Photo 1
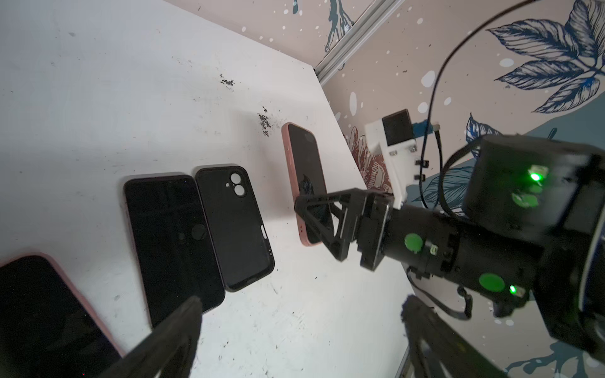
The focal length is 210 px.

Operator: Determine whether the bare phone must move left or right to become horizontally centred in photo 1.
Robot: right
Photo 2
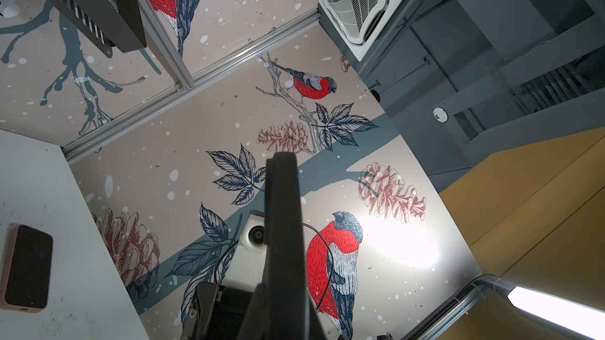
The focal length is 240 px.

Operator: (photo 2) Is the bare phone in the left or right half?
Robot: left
